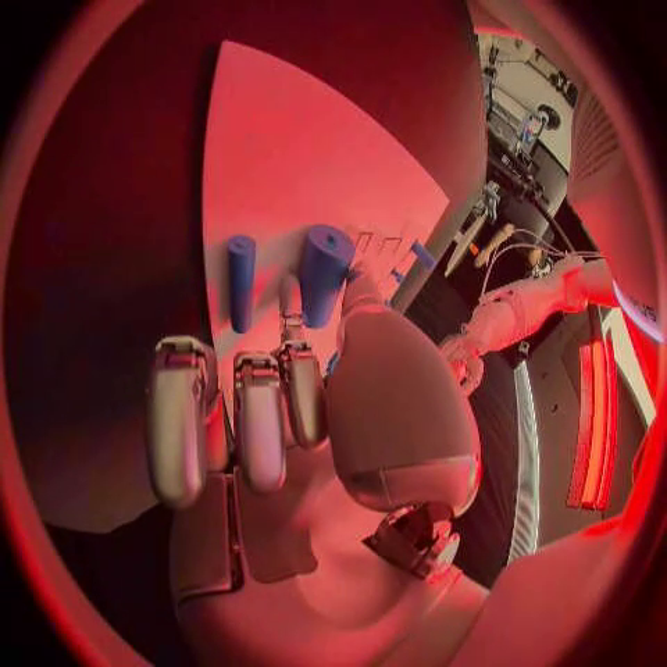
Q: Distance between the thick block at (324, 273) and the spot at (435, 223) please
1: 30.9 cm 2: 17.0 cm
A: 1
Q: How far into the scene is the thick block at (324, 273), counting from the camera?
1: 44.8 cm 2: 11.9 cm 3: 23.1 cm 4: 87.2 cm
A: 2
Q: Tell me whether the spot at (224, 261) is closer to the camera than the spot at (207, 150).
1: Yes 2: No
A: 2
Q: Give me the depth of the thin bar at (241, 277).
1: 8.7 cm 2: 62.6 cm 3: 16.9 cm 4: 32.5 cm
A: 1
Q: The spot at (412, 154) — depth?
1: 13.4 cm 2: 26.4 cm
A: 1
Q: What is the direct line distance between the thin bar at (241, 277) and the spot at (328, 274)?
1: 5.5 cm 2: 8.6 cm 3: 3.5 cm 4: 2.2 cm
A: 1
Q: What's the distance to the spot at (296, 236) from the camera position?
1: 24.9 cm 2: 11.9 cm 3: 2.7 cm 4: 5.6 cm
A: 2
